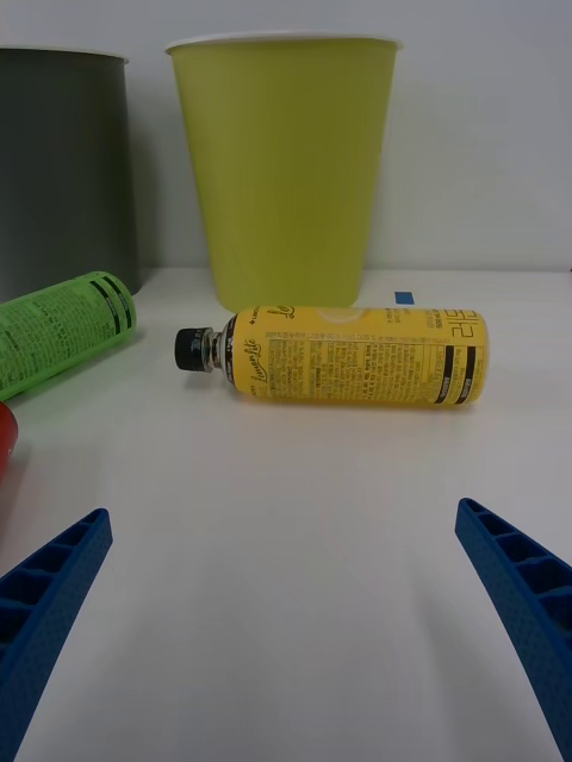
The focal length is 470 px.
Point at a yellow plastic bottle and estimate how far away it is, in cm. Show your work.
Position in the image: (398, 355)
Opposite edges: (175, 351), (486, 358)
Size in pixels = √((486 − 175)² + (358 − 351)²) = 311 px
True size ≈ 20.4 cm
Distance = focal length × true size / size in pixels = 470 × 20.4 / 311 = 30.8 cm
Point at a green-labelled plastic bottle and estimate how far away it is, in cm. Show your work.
Position in the image: (36, 337)
Opposite edges: (38, 291), (73, 365)
Size in pixels = √((73 − 38)² + (365 − 291)²) = 82 px
True size ≈ 6.1 cm
Distance = focal length × true size / size in pixels = 470 × 6.1 / 82 = 35.0 cm
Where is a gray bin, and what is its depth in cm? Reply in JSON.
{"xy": [66, 188], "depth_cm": 43.1}
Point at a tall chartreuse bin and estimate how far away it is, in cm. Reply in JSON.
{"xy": [285, 157], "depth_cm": 37.9}
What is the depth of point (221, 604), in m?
0.200
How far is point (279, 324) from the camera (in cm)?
30.3
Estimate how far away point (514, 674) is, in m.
0.173
